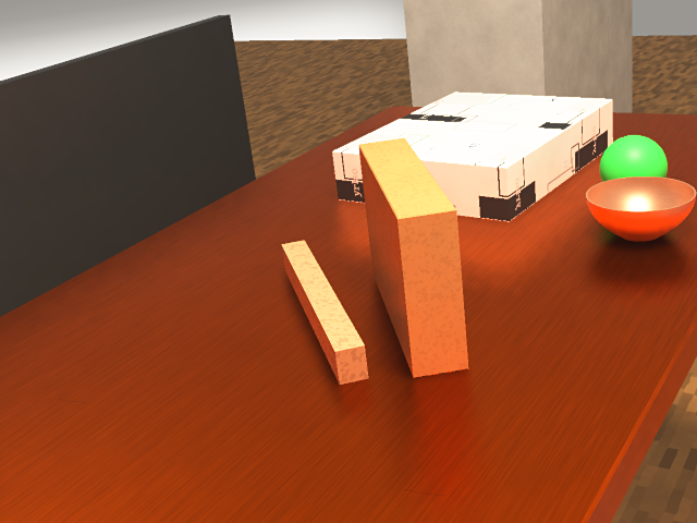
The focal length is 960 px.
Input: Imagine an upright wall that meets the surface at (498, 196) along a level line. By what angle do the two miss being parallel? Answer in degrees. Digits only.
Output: 0
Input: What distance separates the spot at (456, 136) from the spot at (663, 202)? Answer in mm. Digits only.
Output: 213
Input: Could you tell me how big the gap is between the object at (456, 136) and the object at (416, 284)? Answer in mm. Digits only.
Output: 114
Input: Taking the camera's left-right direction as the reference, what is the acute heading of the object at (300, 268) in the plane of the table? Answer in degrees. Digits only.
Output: 77
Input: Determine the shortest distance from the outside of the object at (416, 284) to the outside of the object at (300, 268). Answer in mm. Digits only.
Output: 27
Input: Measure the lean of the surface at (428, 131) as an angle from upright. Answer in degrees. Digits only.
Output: 90
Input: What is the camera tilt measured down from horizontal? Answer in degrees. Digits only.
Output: 22
